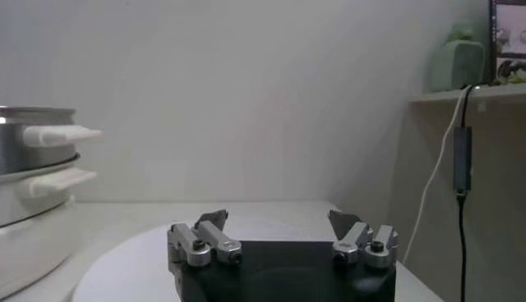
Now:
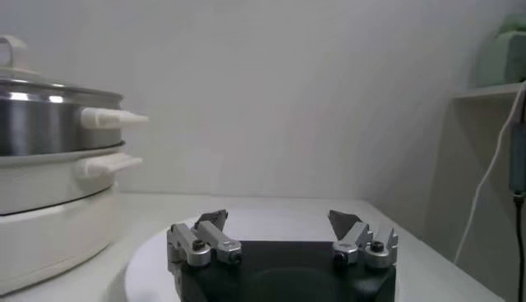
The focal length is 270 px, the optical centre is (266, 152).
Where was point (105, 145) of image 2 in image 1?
[54, 162]
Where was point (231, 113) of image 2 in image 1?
[195, 120]
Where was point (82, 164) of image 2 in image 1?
[27, 184]
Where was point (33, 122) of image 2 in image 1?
out of view
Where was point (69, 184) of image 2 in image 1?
[13, 205]
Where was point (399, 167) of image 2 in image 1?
[360, 168]
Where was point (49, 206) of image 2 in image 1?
out of view
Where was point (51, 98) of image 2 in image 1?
out of view
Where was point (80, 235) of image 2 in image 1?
[28, 255]
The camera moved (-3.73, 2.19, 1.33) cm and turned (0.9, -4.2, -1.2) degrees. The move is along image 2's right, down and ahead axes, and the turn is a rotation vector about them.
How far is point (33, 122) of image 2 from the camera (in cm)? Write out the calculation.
Same point in image 1: out of view, so can't triangulate
Estimated depth ≈ 26.8 cm
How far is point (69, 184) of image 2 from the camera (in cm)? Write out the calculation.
Same point in image 1: (13, 205)
Lens distortion: small
Corrected for the turn = (13, 205) rotated by (-0.9, 4.2, 1.2) degrees = (46, 201)
Parallax in x = 46 - 69 = -23 px
Pixels from centre = 46 - 266 = -220 px
Depth = (focal length × move right - pixels from centre × move ahead) / parallax = (270 × (-3.73) - (-220) × 1.33) / (-23) = (-1007.1 - (-292.6)) / (-23) = -714.5 / (-23) = 31.1 cm
